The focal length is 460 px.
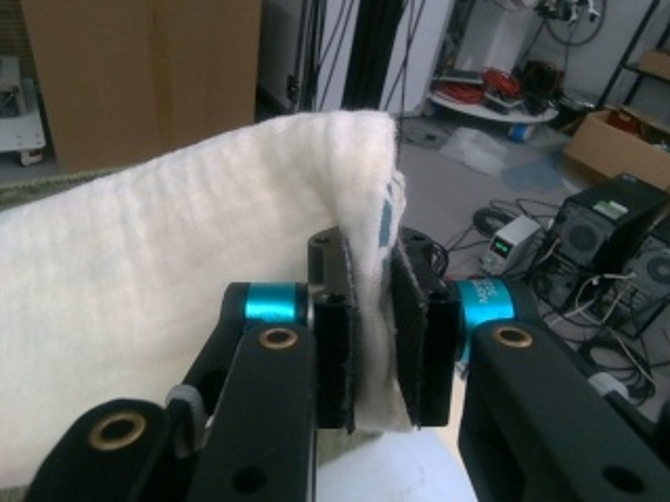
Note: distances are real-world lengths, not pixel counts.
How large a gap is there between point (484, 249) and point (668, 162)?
3.288 feet

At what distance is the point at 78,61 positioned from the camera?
1450mm

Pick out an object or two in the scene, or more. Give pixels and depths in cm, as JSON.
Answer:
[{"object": "small blue tag", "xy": [384, 222], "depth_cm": 11.0}]

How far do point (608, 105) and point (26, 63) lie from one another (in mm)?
2966

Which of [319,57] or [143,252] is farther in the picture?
[319,57]

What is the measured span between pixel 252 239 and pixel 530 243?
1.582 m

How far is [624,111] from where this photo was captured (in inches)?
94.24

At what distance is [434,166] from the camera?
225.6 centimetres

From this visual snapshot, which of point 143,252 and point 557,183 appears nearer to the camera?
point 143,252

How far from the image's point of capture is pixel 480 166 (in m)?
2.328

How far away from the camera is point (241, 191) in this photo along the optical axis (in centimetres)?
17.4

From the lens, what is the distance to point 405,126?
2558mm

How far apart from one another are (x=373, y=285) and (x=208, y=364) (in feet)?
0.139

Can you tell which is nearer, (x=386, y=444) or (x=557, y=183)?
(x=386, y=444)

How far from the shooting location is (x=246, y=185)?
17.4cm

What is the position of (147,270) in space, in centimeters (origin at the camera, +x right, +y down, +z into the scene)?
(-7.3, 0.8, 17.4)

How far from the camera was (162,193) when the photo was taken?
0.591 feet

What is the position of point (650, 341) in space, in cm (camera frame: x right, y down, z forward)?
(102.3, 29.6, 150.5)
